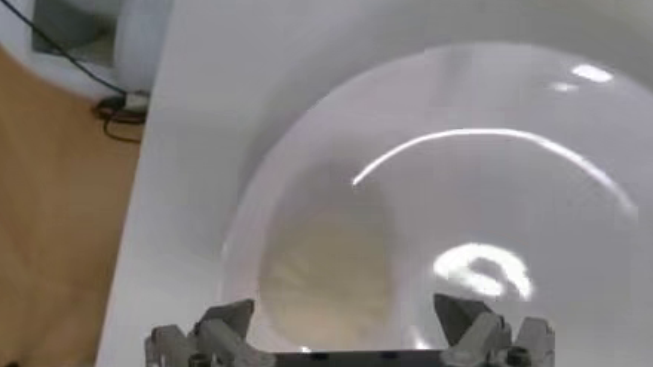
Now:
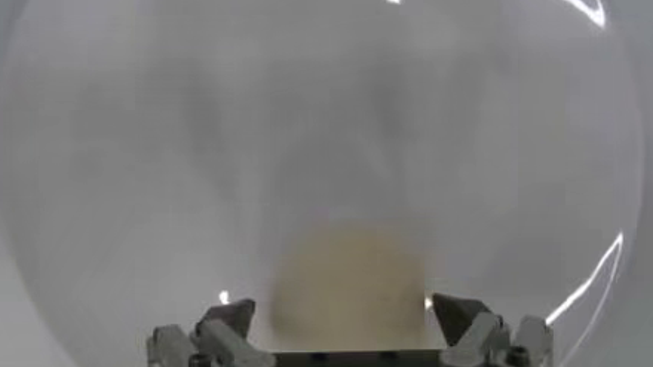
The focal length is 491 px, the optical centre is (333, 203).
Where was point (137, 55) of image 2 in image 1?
[345, 193]
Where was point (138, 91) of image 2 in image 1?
[338, 221]
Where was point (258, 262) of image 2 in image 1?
out of view
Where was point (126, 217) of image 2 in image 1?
[301, 316]
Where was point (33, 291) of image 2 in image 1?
hidden
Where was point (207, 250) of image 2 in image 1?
hidden
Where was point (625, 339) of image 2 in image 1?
out of view
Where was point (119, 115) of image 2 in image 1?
[319, 236]
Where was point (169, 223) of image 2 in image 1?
[332, 330]
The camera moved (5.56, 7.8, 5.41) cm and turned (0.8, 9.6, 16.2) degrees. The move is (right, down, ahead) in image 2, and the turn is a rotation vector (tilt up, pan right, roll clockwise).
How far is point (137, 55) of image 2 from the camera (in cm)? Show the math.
Match in image 1: (345, 193)
Lens distortion: small
Corrected for the turn = (345, 193) rotated by (-0.8, -9.6, -16.2) degrees = (261, 208)
Shift in y = 208 − 55 = 153 px
Pixels from centre = 208 − 203 = 5 px
Depth = (focal length × move down − pixels from centre × move ahead) / shift = (491 × 7.8 − 5 × 5.41) / 153 = (3829.8 − 27.05) / 153 = 3802.75 / 153 = 24.9 cm
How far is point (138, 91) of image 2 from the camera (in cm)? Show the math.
Match in image 1: (338, 221)
Lens distortion: small
Corrected for the turn = (338, 221) rotated by (-0.8, -9.6, -16.2) degrees = (262, 238)
Shift in y = 238 − 91 = 147 px
Pixels from centre = 238 − 203 = 35 px
Depth = (focal length × move down − pixels from centre × move ahead) / shift = (491 × 7.8 − 35 × 5.41) / 147 = (3829.8 − 189.35) / 147 = 3640.45 / 147 = 24.8 cm
